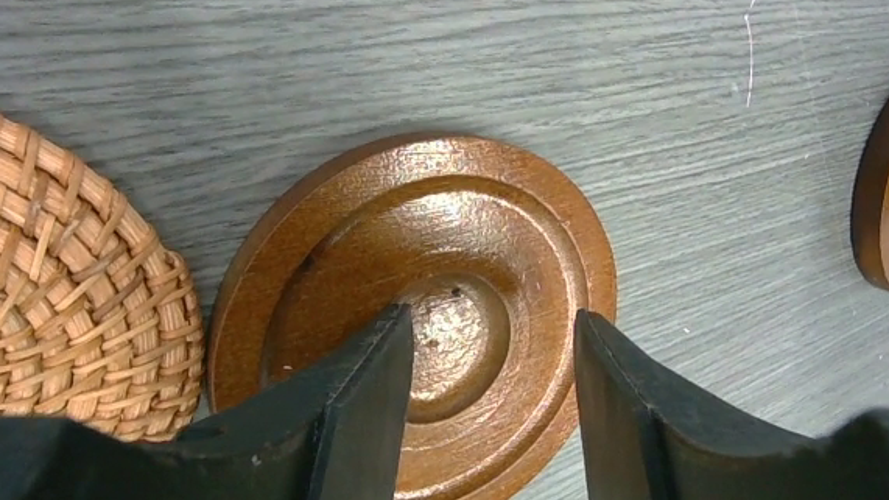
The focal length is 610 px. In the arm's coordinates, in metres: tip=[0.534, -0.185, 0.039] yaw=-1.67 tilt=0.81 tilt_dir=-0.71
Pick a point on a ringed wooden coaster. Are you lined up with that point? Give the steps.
Ringed wooden coaster: pixel (461, 228)
Spot straight below the gripper: (477, 309)
Error right in the image: about -0.005 m
Error up in the image: about 0.022 m
Image right, in the arm's axes = (cos(yaw), sin(yaw)) = (cos(-1.67), sin(-1.67)) = (-0.099, -0.995)
Image up, in the arm's axes = (-sin(yaw), cos(yaw)) = (0.995, -0.099)
Move = error right * image right + error up * image up = -0.005 * (-0.099, -0.995) + 0.022 * (0.995, -0.099) = (0.022, 0.003) m
Goal = tip + move = (0.534, -0.185) + (0.022, 0.003) = (0.556, -0.182) m
Distance to move = sqrt(0.022^2 + 0.003^2) = 0.022 m
Lined up (within 0.02 m)? 0.022 >= 0.02, so no
